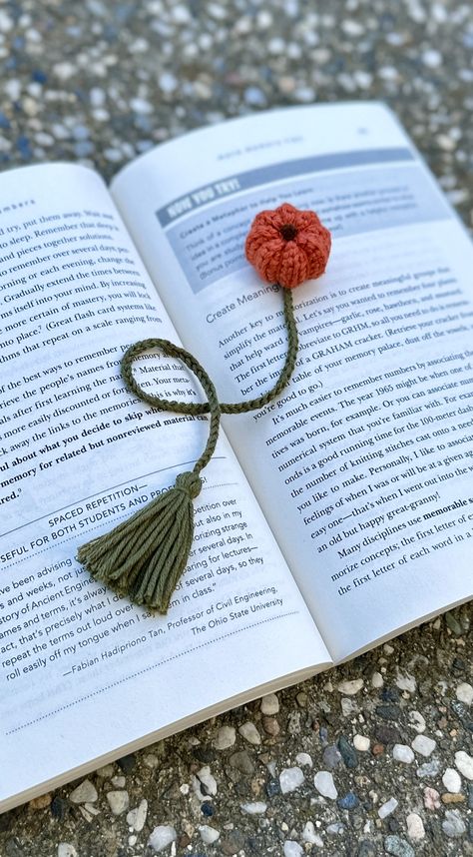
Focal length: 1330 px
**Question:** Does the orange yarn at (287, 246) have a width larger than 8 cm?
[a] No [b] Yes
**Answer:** a

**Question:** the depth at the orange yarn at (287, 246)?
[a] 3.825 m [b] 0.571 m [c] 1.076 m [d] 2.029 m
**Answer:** b

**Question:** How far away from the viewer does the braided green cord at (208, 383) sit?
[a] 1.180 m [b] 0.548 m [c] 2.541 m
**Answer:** b

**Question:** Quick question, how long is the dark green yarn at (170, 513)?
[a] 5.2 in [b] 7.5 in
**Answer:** a

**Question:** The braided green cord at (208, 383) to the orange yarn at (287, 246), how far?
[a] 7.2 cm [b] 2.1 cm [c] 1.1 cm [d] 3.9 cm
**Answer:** a

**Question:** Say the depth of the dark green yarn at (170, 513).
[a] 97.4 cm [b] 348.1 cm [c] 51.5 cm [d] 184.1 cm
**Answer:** c

